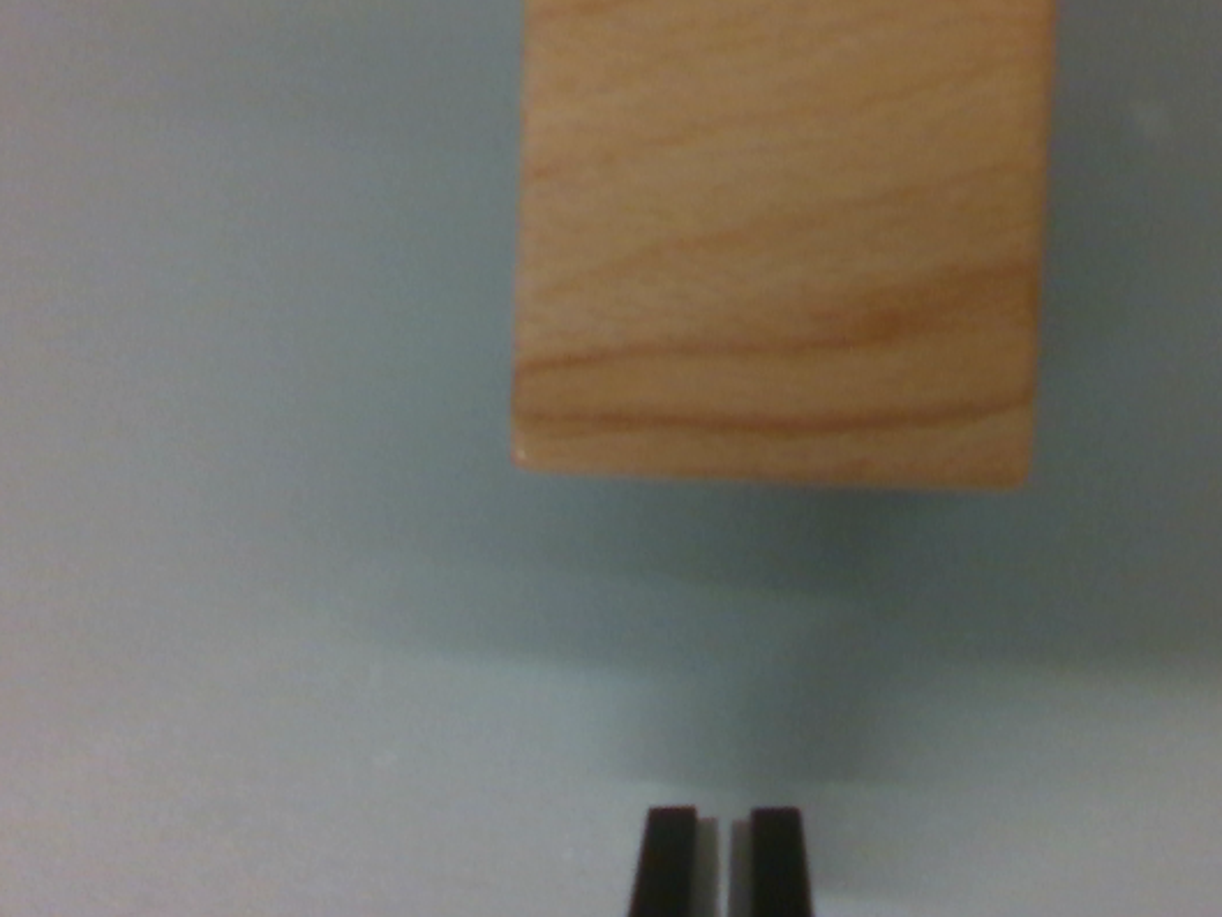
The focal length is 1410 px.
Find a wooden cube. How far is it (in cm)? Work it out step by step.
Pixel: (788, 153)
Opposite edges: (521, 210), (1042, 229)
Size in the image = sqrt((1042 - 521)**2 + (229 - 210)**2) = 521 px
Real size ~ 4.3 cm
Depth = focal length * real size / size in the image = 1410 * 4.3 / 521 = 11.6 cm
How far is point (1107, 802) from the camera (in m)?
0.163
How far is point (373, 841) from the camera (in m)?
0.164
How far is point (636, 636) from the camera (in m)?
0.162
